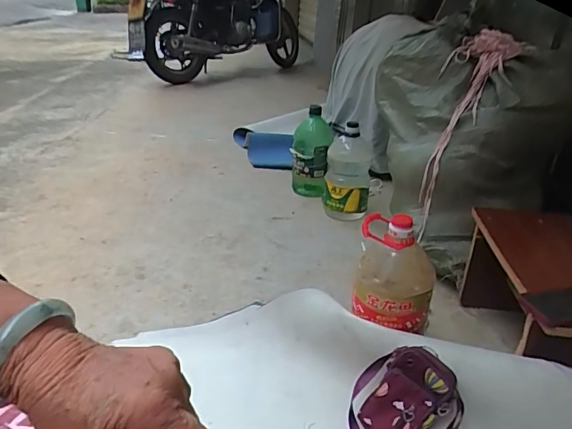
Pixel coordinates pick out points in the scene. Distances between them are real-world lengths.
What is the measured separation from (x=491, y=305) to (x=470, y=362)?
0.409m

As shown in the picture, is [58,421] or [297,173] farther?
[297,173]

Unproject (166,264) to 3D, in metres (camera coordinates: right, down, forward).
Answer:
(-0.352, 0.148, 1.360)

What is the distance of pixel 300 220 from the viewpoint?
5.459 ft

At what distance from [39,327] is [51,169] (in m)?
1.984

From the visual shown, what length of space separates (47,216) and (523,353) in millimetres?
1530

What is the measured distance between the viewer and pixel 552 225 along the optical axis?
1.195 m

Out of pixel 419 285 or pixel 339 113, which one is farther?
pixel 339 113

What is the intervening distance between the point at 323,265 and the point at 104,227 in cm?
76.0

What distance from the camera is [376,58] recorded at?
210.2cm

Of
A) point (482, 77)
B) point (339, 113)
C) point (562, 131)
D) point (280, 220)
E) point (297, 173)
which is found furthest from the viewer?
point (339, 113)

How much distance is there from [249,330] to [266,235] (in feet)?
1.704

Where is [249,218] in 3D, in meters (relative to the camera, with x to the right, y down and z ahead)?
(-0.130, 0.015, 1.647)

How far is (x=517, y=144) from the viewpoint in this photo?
1.185 meters

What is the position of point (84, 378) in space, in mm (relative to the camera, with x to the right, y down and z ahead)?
(-107, 87, 244)

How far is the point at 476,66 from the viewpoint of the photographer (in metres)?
1.339

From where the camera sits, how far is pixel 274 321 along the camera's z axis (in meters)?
1.060

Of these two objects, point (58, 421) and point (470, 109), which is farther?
point (470, 109)

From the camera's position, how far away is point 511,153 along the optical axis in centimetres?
117.7

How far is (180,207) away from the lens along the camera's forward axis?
1.713 metres

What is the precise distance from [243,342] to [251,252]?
412 millimetres

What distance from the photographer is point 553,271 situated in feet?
4.198

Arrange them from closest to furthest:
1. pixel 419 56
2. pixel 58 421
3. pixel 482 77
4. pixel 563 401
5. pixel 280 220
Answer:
pixel 58 421 → pixel 563 401 → pixel 482 77 → pixel 419 56 → pixel 280 220
